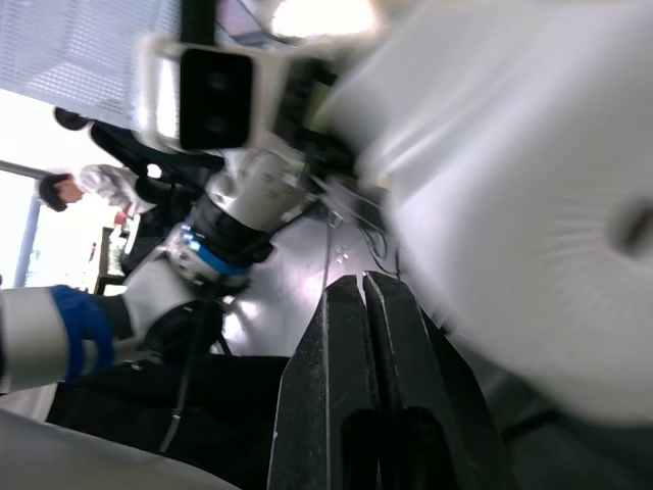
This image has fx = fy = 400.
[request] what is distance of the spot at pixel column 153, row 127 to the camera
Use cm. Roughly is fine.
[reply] 16 cm
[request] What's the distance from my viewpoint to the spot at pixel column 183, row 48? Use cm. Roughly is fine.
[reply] 14 cm
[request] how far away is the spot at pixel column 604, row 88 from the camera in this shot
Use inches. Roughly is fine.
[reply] 3 in
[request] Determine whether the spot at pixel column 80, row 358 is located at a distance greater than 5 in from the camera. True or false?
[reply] True
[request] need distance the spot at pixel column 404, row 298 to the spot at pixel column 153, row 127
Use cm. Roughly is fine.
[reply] 13 cm
